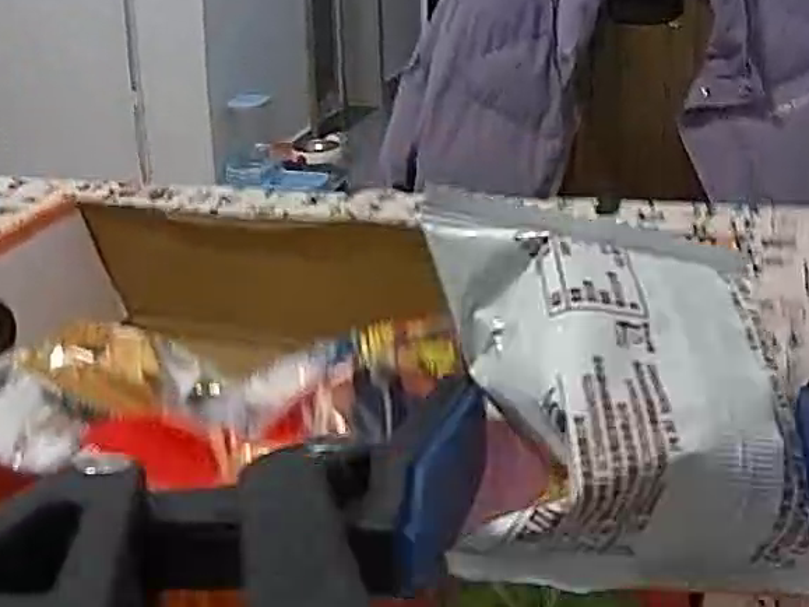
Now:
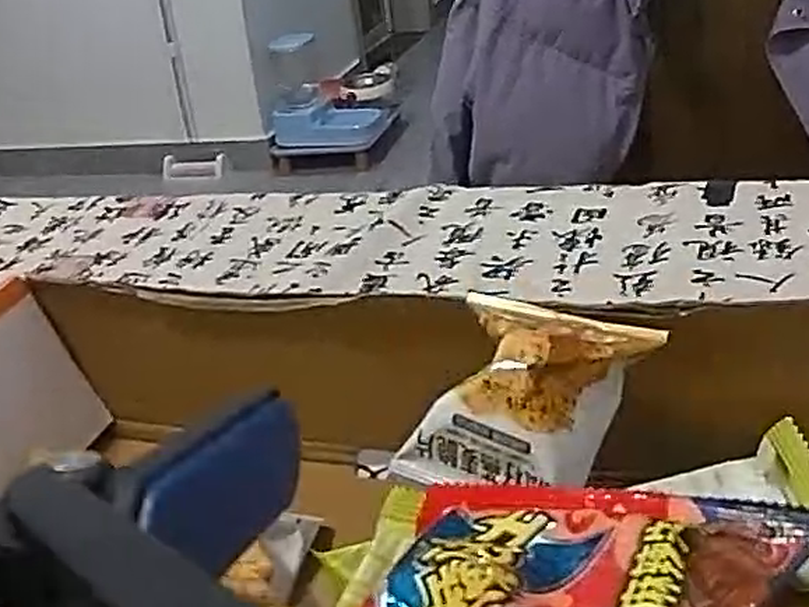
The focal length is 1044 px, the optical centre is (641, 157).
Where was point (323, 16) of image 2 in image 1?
[280, 80]
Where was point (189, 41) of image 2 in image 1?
[152, 91]
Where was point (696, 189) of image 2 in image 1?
[590, 204]
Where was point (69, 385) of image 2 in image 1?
[100, 281]
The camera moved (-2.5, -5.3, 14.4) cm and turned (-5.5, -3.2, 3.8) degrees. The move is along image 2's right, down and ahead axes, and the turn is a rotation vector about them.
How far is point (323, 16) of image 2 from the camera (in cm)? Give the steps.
Match in image 1: (280, 80)
Lens distortion: too large to triangulate
Estimated depth ≈ 321.6 cm
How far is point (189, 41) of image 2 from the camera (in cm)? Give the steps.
Match in image 1: (152, 91)
Lens distortion: too large to triangulate
Estimated depth ≈ 267.4 cm
